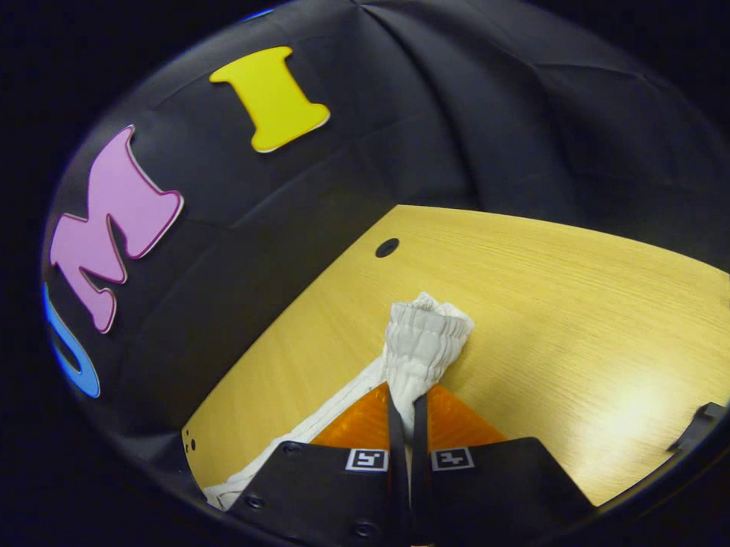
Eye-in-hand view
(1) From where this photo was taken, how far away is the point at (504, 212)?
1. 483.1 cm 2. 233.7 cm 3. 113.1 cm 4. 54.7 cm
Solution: 4.
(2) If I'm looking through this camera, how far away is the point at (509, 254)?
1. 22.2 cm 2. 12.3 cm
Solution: 1.
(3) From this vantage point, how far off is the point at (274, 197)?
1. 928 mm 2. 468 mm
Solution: 2.
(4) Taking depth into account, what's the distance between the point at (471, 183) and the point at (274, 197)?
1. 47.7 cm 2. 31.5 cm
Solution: 1.
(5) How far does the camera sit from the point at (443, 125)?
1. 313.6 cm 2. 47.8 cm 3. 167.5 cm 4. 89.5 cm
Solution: 2.
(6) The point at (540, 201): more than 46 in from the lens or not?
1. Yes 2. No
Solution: 2.
